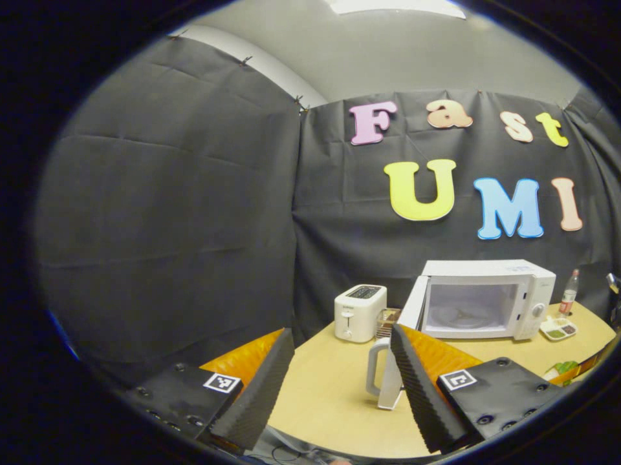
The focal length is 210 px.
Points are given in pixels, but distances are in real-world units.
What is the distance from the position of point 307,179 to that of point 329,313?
871 mm

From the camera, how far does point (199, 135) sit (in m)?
0.705

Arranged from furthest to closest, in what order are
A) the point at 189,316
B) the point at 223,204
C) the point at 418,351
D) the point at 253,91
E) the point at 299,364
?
the point at 253,91 → the point at 223,204 → the point at 189,316 → the point at 299,364 → the point at 418,351

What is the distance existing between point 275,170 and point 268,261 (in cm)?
54.5

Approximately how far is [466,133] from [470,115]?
0.549 ft

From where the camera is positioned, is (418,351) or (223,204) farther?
(223,204)

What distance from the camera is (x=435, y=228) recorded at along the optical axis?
2.671 ft

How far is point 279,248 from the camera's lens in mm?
1035

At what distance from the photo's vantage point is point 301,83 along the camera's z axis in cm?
200.6

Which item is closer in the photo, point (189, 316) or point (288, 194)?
point (189, 316)

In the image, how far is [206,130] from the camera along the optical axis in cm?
72.7

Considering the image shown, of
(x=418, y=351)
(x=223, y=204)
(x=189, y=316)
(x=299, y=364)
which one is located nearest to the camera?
(x=418, y=351)

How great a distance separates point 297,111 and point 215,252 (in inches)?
48.53

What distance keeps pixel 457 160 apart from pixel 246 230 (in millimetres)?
1072

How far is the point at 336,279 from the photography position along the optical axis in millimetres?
1057

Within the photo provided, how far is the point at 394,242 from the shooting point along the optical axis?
0.909 metres

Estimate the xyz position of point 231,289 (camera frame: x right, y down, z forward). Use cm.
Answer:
(-33.2, 26.3, 78.6)

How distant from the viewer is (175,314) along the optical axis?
0.572 m

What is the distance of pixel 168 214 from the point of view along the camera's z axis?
612 millimetres

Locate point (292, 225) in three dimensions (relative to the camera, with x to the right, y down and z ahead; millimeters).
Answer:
(-102, -46, 1128)

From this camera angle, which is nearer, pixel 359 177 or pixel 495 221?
pixel 495 221

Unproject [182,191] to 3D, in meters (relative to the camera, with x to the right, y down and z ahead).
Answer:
(-0.488, -0.174, 0.662)

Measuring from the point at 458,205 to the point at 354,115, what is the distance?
891 millimetres
